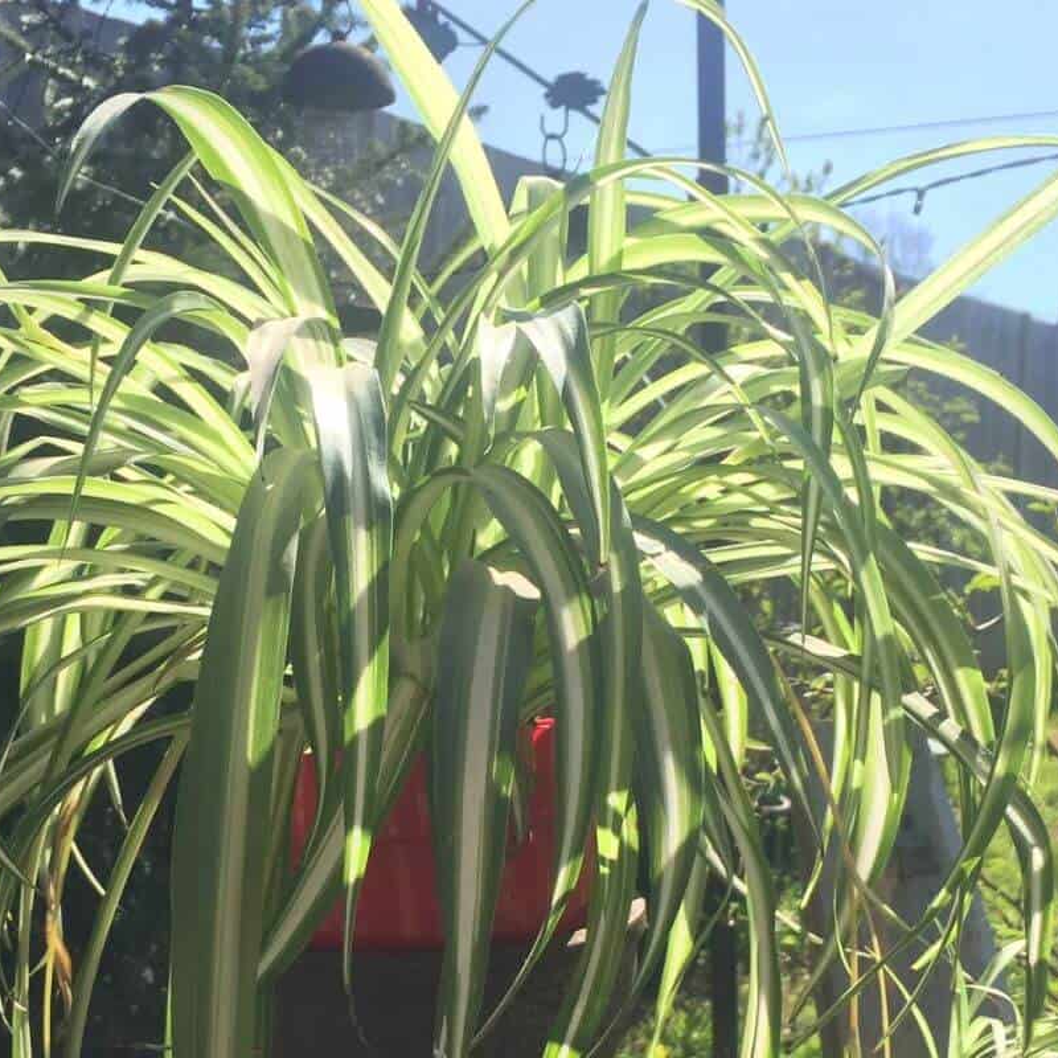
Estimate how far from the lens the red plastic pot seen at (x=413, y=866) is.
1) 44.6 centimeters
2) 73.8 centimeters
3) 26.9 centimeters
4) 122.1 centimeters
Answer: 4)
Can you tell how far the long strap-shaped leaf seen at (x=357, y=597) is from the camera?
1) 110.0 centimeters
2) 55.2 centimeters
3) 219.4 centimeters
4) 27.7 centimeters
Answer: 1)
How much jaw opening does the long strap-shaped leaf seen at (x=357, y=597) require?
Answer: 2.5 centimeters
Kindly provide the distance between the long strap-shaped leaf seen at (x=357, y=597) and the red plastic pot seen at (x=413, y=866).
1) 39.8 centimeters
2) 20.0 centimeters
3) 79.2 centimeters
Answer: 2)
